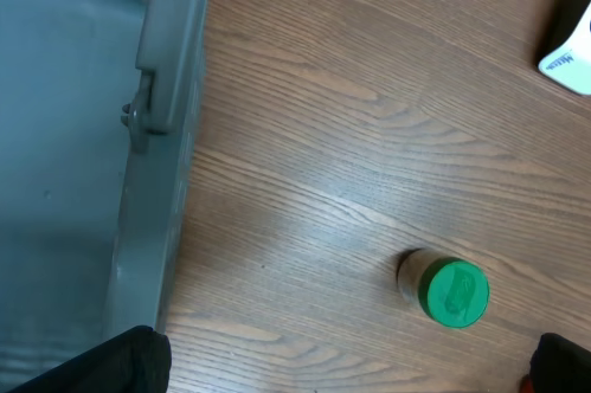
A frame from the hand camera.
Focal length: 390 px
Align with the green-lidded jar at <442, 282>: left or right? right
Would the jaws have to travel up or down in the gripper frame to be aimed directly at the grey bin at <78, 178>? down
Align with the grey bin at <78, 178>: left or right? left
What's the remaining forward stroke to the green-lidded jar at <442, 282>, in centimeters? 22.5 centimeters
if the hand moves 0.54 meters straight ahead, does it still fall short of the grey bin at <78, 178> no
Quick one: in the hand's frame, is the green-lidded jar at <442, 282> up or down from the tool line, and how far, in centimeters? down: 14.4 centimeters
